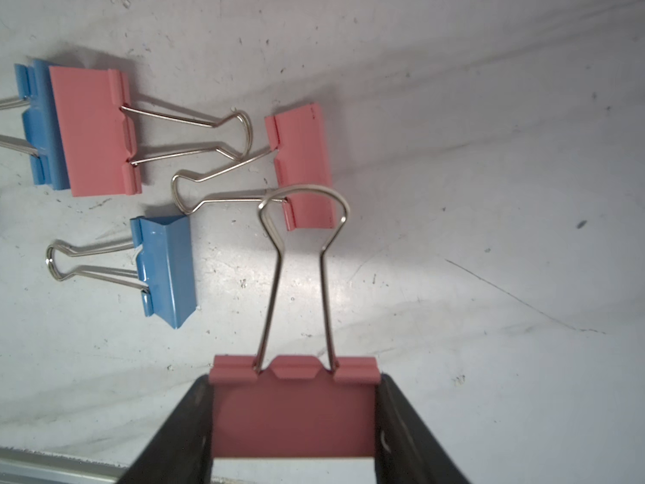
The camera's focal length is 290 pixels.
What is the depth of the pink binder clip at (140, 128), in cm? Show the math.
True span ≈ 8.0 cm
Edge pixels: (61, 131), (251, 125)
Span in pixels = √((251 − 61)² + (131 − 125)²) = 190 px
Depth = focal length × true span / span in pixels = 290 × 8.0 / 190 = 12.2 cm
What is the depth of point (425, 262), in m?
0.148
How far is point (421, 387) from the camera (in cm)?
16.6
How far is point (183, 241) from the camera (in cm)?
14.3
